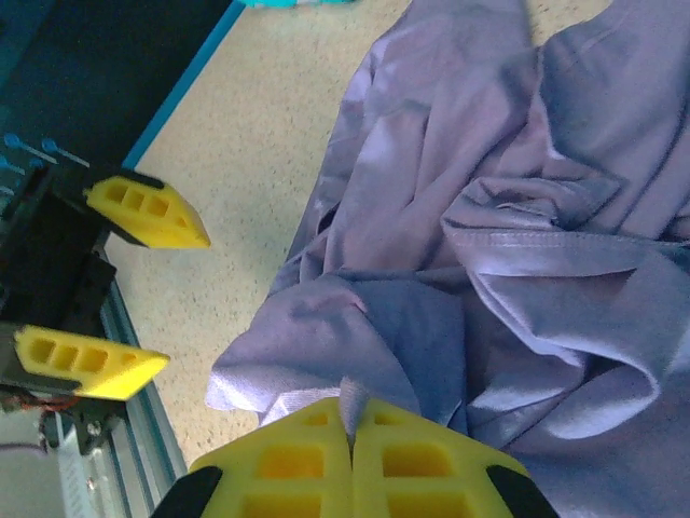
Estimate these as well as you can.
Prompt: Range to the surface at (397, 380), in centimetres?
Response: 16

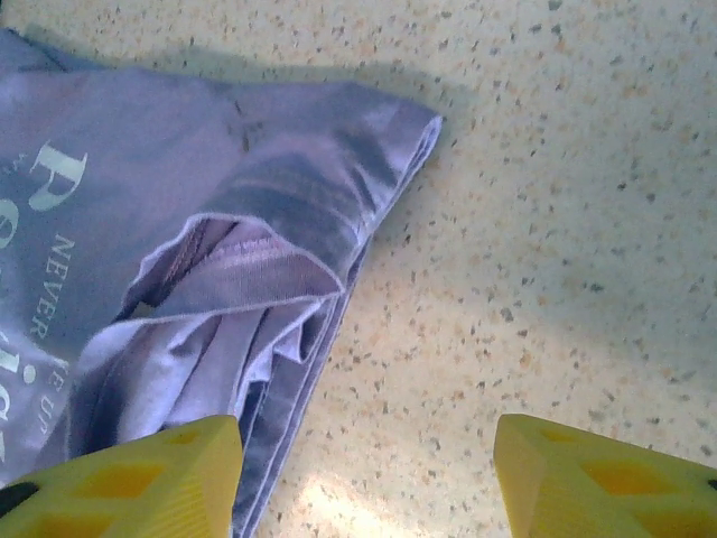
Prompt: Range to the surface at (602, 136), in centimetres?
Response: 14

